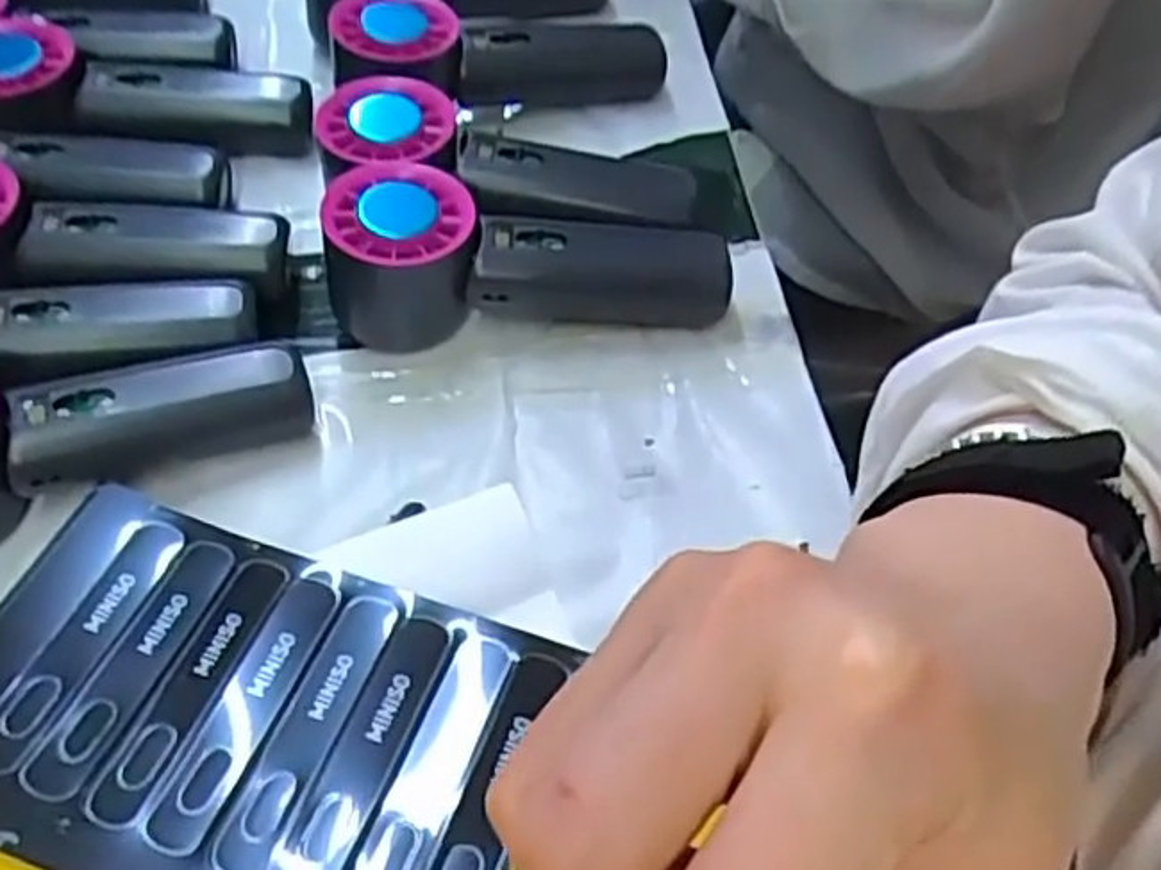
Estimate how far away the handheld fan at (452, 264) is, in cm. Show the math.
Edges: (322, 256), (727, 256)
Real span ≈ 16.0 cm
Span in pixels = 727 − 322 = 405 px
Focal length ≈ 1080 px
Distance from the camera = focal length × real span ÷ span in pixels = 1080 × 16.0 ÷ 405 = 42.7 cm
